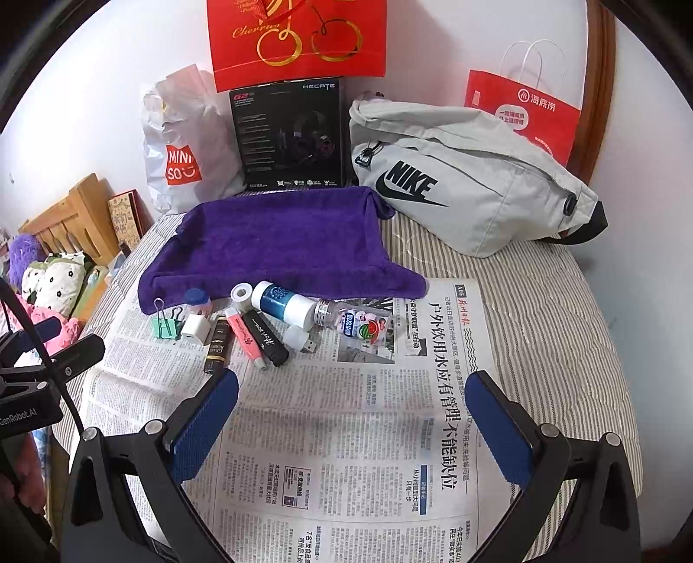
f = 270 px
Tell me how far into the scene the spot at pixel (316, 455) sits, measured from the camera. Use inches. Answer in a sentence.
Along the camera's viewing axis, the spot at pixel (316, 455) is 8.0 inches out.
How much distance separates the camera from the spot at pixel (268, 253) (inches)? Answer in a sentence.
From the viewpoint of this photo, the spot at pixel (268, 253) is 15.0 inches away.
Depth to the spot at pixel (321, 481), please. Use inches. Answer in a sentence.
The distance from the camera to the spot at pixel (321, 481) is 7.4 inches.
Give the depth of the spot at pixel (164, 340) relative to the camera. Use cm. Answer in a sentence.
Measured from the camera, the spot at pixel (164, 340) is 28.7 centimetres away.
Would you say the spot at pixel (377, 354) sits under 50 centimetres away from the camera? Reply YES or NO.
YES.
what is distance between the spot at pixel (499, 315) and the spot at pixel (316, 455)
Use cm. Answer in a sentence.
Taking depth into account, the spot at pixel (499, 315) and the spot at pixel (316, 455) are 27.2 centimetres apart.
